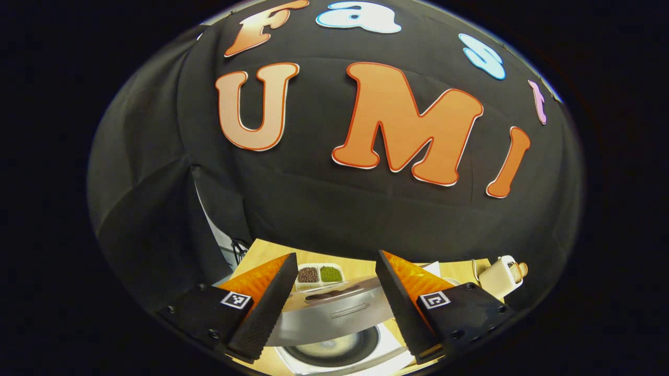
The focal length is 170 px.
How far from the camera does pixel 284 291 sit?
4.08 inches

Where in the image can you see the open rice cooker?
[334,347]

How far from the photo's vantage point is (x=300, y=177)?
482 mm

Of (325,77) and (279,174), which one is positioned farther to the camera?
(279,174)

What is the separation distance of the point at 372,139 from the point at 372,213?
25.2 centimetres

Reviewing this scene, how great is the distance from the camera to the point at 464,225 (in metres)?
0.473

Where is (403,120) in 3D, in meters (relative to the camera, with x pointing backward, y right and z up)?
(-0.326, 0.154, 0.181)

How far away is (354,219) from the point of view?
0.523 m

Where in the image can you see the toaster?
(499, 277)

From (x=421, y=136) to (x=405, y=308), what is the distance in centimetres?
38.9

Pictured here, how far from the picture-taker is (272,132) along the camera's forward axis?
16.46 inches

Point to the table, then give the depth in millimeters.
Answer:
[261, 253], 545 millimeters

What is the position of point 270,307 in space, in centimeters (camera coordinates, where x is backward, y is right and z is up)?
(-7.3, -4.0, -8.2)

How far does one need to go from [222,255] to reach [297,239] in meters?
0.676

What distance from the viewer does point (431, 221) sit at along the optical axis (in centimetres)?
47.9

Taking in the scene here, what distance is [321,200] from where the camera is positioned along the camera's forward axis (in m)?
0.508

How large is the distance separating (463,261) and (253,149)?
1.025 meters

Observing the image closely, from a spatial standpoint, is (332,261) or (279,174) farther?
(332,261)

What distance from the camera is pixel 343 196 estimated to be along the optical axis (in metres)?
0.480

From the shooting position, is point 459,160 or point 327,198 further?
point 327,198
